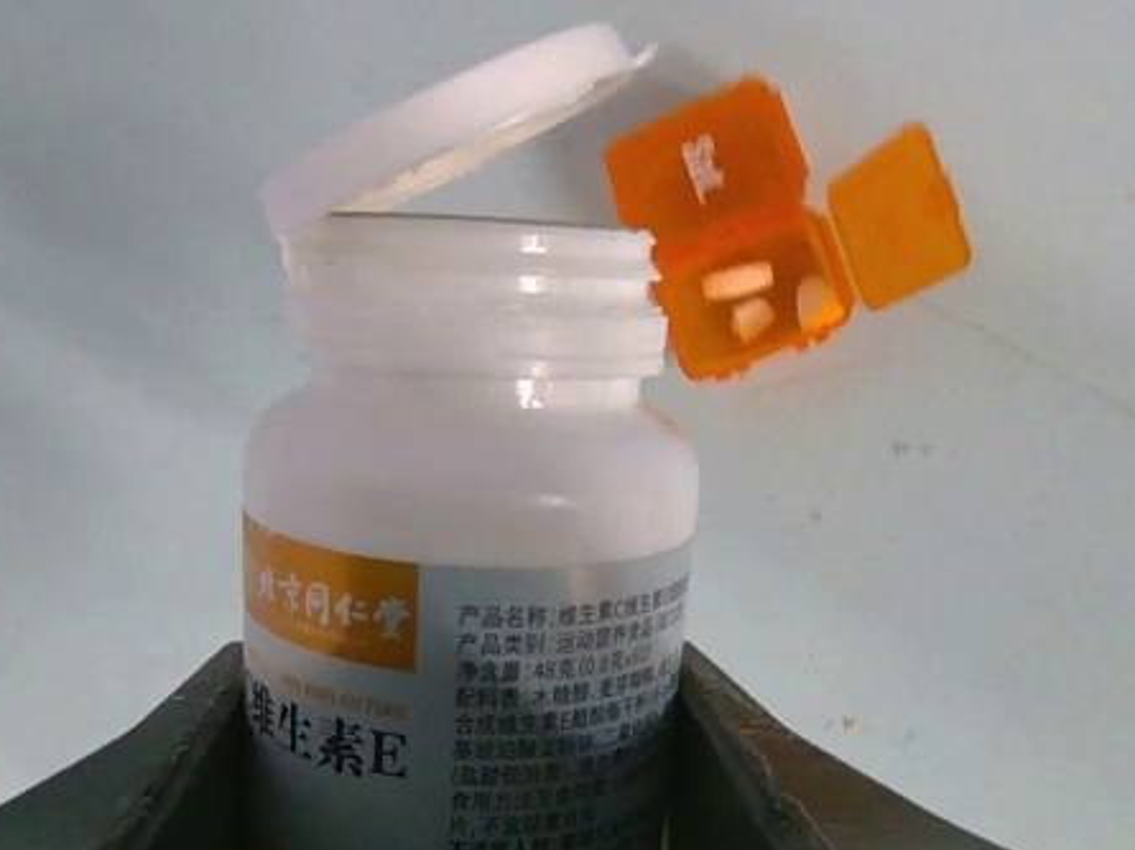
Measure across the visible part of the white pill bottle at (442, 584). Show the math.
Real size ≈ 4.6 cm
Edges: (246, 584), (687, 584)
Apparent size = 687 - 246 = 441 px
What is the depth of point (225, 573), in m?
0.316
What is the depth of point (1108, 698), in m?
0.245
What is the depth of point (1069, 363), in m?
0.240
